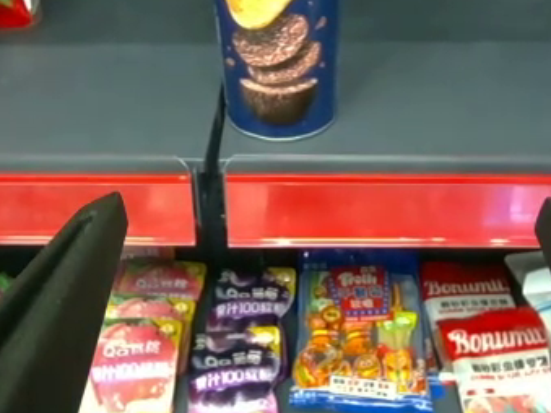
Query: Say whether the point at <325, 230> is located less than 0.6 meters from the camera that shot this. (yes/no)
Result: yes
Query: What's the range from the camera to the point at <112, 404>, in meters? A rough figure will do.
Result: 0.59
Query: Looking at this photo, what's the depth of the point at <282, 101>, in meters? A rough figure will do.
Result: 0.28
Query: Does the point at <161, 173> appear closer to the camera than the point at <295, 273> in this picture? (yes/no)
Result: yes
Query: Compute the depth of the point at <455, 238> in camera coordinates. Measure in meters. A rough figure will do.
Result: 0.28
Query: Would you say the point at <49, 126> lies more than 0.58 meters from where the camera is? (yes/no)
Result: no
